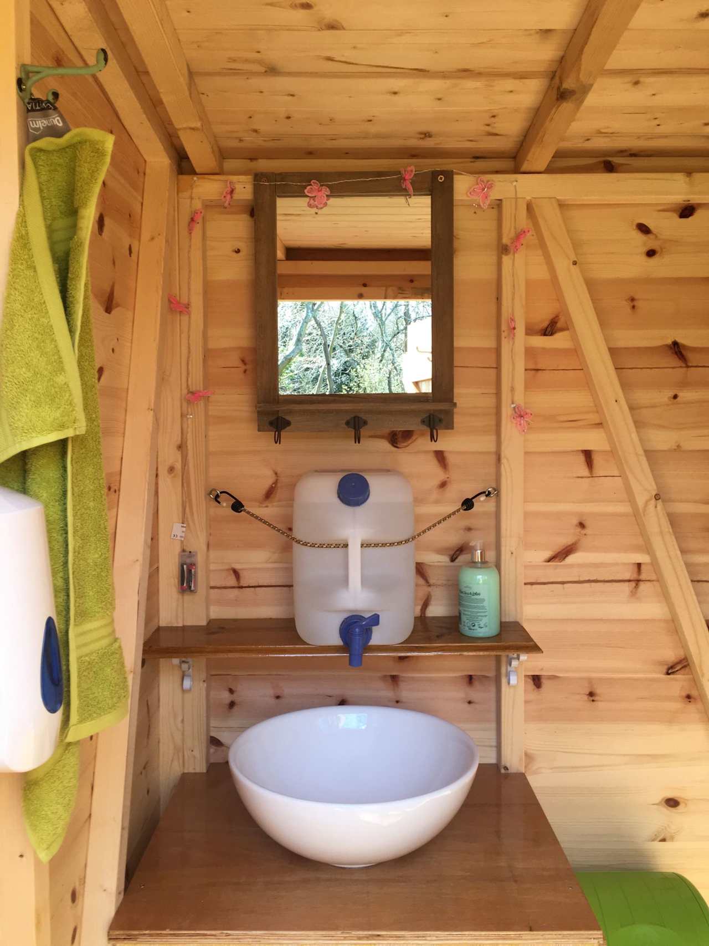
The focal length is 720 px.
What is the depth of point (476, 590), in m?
1.413
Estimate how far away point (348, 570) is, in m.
1.395
